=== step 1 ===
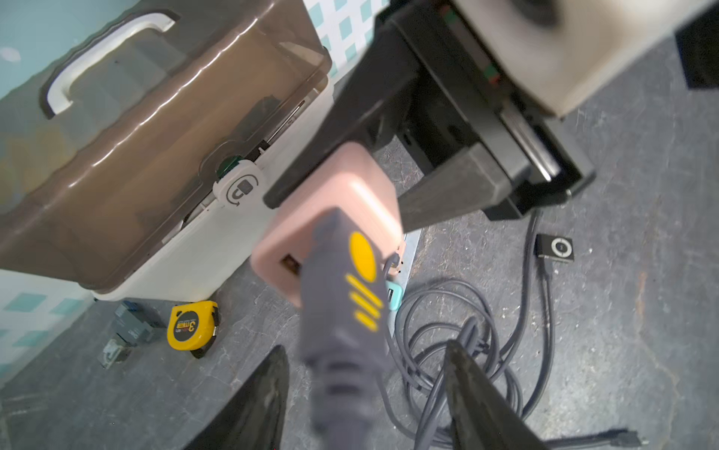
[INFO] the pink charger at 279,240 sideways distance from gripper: Left 2.2 centimetres.
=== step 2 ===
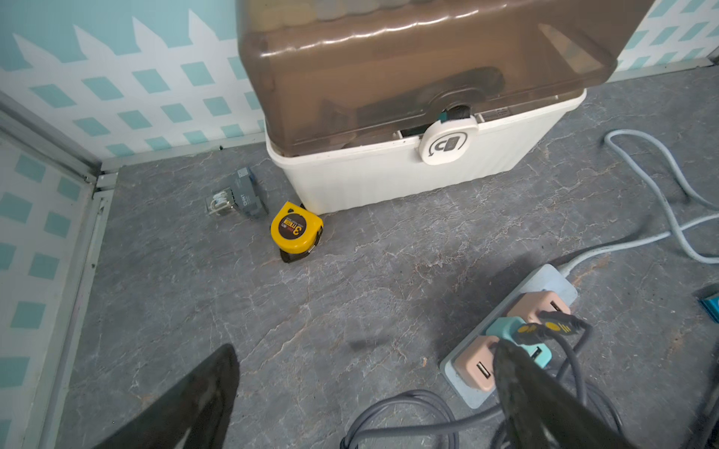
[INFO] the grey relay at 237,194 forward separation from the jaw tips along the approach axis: 25.4 centimetres.
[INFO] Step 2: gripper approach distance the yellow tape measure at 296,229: 21.4 centimetres.
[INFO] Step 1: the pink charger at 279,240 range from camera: 6.8 centimetres.
